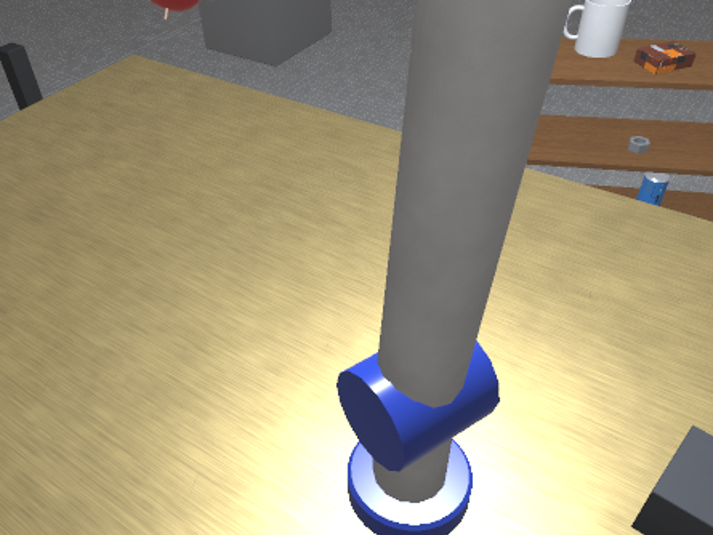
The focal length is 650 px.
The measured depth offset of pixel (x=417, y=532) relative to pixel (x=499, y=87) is 26.2 centimeters.
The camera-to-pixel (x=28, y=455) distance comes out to 65.5 centimeters.
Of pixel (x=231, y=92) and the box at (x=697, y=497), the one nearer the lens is the box at (x=697, y=497).
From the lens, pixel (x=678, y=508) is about 55.1 centimeters away.
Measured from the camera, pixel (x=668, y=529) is 57.1 centimeters away.
